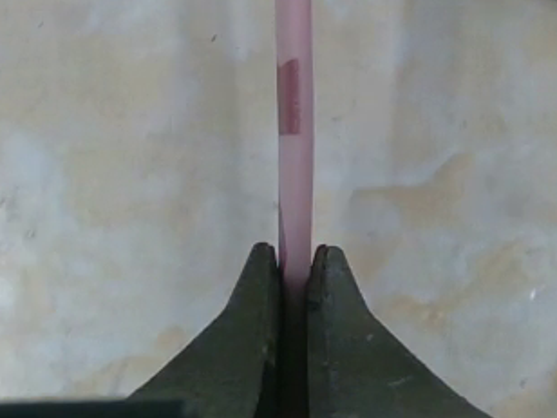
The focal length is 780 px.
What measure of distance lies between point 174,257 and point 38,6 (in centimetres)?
6.9

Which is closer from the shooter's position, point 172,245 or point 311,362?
point 311,362

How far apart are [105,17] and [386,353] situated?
125mm

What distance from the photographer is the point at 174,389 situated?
8.2 centimetres

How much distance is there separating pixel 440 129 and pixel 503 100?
16 mm

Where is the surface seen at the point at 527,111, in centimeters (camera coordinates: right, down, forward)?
(5.9, -2.3, 18.2)

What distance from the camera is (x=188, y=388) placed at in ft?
0.273

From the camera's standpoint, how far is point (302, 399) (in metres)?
0.097

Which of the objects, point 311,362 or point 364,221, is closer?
point 311,362

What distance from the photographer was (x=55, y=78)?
0.189m

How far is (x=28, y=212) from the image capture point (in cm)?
19.2

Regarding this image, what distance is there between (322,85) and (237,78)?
2.0 centimetres

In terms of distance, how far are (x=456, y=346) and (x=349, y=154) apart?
2.05 inches

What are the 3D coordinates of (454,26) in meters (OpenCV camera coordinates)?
(0.042, -0.043, 0.182)

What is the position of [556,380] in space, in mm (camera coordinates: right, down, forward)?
(66, 41, 185)

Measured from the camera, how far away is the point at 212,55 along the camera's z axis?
186 millimetres

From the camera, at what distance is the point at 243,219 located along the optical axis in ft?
0.618

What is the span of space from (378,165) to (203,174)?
0.042 meters

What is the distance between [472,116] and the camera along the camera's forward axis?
18.3 cm

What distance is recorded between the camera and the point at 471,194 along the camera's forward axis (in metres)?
0.184

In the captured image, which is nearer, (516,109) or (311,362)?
(311,362)
